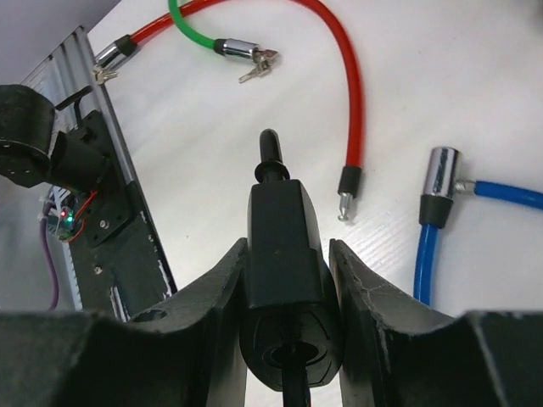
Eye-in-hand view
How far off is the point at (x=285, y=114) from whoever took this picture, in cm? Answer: 38.1 cm
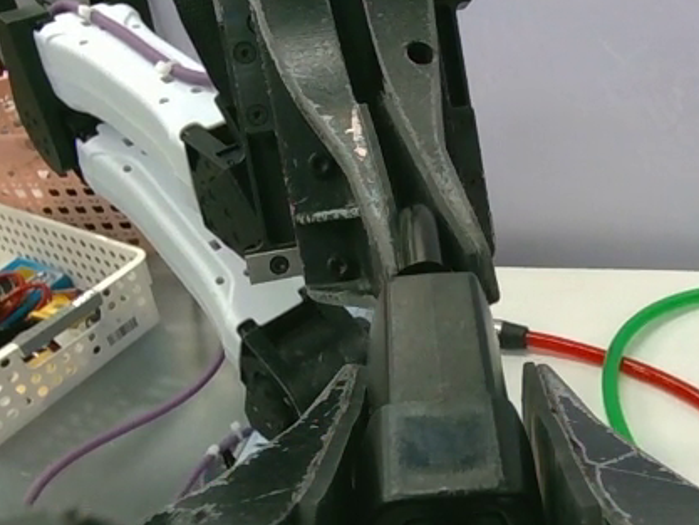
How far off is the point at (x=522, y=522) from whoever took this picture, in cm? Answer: 9.1 cm
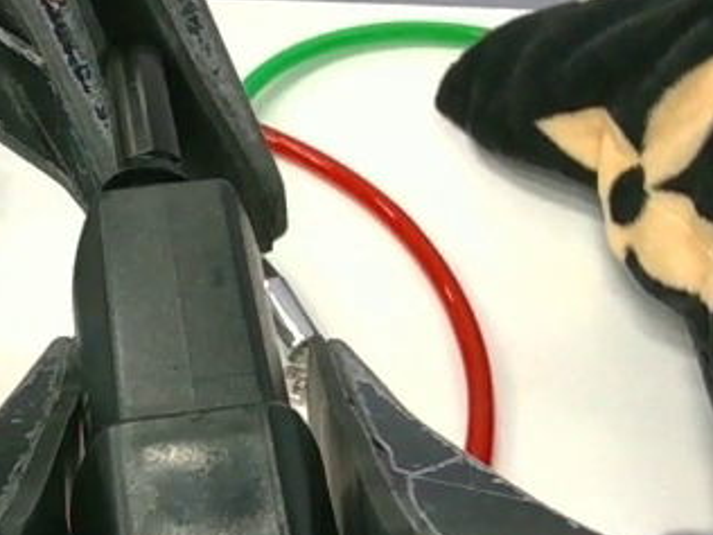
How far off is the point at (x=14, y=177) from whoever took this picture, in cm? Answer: 55.6 cm
